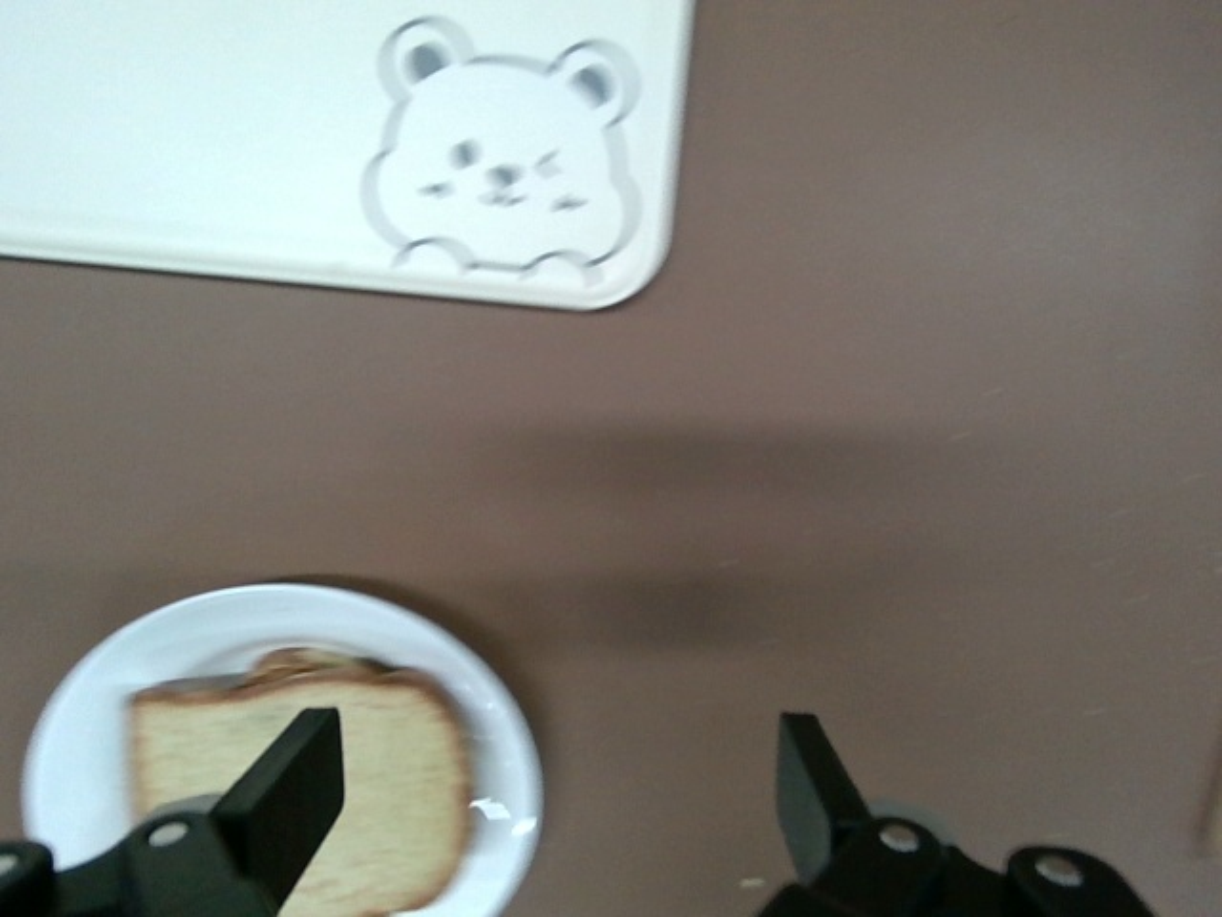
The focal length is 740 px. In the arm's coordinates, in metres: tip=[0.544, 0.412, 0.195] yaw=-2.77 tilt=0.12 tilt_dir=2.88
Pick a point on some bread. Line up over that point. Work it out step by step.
Bread: pixel (405, 788)
Where the gripper would land: (548, 507)
Gap right in the picture ≈ -0.069 m
Gap up in the picture ≈ -0.116 m
Picture right, in the arm's axes = (cos(yaw), sin(yaw)) = (cos(-2.77), sin(-2.77)) = (-0.932, -0.363)
Picture up, in the arm's axes = (-sin(yaw), cos(yaw)) = (0.363, -0.932)
Move = gap right × picture right + gap up × picture up = -0.069 × (-0.932, -0.363) + (-0.116) × (0.363, -0.932) = (0.022, 0.133) m
Goal = tip + move = (0.544, 0.412) + (0.022, 0.133) = (0.566, 0.545) m
Distance to move = √(0.022² + 0.133²) = 0.135 m
Lined up to begin with (within 0.02 m)? 0.135 ≥ 0.02, so no
